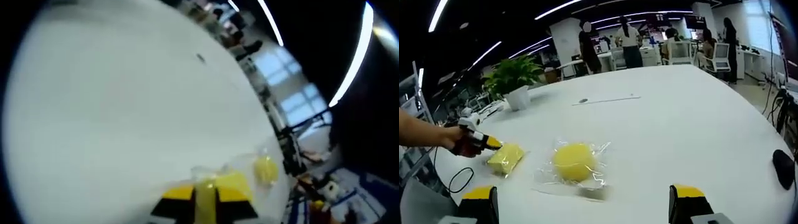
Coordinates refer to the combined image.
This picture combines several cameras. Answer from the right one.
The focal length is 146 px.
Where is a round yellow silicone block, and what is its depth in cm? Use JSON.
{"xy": [574, 161], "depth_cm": 25.5}
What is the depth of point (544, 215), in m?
0.21
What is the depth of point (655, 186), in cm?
19.8
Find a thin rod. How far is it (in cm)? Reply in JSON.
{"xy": [606, 100], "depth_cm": 56.8}
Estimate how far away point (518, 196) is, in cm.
25.5
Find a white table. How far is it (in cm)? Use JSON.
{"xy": [672, 127], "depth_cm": 30.9}
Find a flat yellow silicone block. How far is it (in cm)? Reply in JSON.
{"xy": [507, 158], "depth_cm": 34.3}
